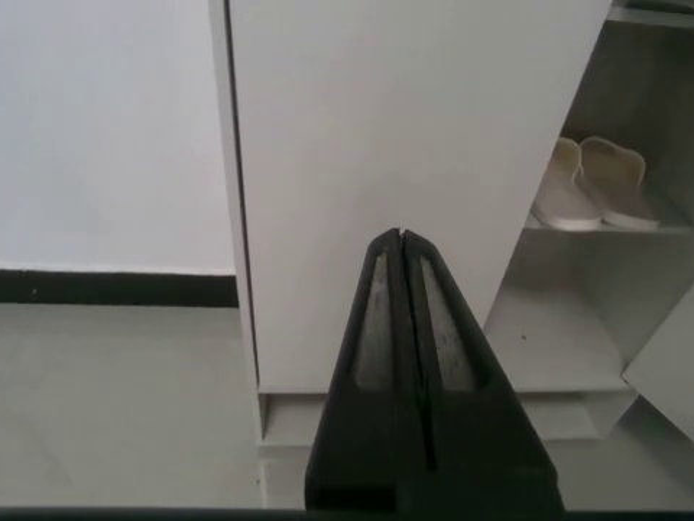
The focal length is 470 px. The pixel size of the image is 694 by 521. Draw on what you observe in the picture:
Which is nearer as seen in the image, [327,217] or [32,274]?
[327,217]

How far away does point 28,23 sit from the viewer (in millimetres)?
555

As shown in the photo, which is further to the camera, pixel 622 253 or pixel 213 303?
pixel 213 303

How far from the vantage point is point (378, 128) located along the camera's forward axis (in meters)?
0.352

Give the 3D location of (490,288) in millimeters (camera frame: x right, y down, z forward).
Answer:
(146, 29, 477)

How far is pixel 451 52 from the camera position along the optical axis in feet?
1.051

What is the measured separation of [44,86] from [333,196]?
45.3cm

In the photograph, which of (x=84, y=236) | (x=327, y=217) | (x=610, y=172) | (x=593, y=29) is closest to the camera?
(x=593, y=29)

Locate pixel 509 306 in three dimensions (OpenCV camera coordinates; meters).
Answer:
(0.249, 0.070, 0.720)

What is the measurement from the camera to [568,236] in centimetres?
78.3

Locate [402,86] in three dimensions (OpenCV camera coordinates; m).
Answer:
(0.039, -0.122, 0.332)

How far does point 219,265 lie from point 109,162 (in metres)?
0.226

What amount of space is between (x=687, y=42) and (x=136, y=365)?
878mm

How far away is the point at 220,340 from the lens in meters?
0.792

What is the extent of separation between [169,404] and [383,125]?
1.831ft

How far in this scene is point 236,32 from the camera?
299mm

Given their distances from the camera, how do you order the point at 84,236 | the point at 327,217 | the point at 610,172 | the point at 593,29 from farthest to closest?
the point at 84,236 → the point at 610,172 → the point at 327,217 → the point at 593,29

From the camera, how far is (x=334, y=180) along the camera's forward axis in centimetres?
37.8

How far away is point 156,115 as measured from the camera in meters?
0.627

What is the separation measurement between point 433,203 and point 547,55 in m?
0.138

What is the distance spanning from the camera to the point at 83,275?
2.582ft

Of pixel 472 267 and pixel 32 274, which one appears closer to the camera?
pixel 472 267

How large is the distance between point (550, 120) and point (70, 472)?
706mm
